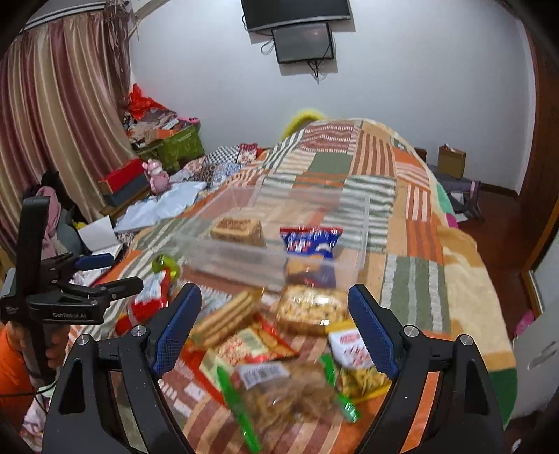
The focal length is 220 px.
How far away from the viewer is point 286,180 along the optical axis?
0.525 metres

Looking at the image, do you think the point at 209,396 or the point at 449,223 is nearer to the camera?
the point at 209,396

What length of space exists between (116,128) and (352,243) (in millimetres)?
1980

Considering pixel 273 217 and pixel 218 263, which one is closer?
pixel 218 263

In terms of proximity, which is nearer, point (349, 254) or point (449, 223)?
point (349, 254)

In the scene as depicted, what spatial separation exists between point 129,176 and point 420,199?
134.5cm

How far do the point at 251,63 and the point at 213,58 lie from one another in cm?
34.2

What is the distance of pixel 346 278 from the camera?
0.213 m

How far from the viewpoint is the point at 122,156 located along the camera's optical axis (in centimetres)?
144.5

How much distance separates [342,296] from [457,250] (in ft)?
0.850

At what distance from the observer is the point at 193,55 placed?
1270 mm

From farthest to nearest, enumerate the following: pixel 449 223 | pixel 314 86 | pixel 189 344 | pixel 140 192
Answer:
1. pixel 314 86
2. pixel 140 192
3. pixel 449 223
4. pixel 189 344

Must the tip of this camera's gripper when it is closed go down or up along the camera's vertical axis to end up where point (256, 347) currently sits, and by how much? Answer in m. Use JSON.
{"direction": "down", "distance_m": 0.071}

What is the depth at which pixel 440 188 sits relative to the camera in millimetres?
439

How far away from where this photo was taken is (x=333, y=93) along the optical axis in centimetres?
127.4

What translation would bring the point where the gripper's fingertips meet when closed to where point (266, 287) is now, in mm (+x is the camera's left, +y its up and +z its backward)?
(11, -37, -153)

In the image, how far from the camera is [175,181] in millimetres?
1101

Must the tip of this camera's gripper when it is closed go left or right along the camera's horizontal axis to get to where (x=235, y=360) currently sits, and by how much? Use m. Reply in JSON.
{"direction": "left", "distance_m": 0.035}

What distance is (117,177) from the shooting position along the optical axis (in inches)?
37.50

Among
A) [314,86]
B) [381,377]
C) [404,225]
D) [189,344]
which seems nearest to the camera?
[381,377]

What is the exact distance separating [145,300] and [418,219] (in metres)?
0.517

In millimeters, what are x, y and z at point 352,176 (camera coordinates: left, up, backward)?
(-192, 134, -488)

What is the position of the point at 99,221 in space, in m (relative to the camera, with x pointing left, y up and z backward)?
(0.686, 0.041, -0.651)

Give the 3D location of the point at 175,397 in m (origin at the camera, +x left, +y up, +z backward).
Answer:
(0.094, -0.159, -0.146)

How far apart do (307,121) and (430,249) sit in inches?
57.72

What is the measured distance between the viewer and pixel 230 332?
187 mm

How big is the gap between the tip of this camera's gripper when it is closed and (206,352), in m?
0.111
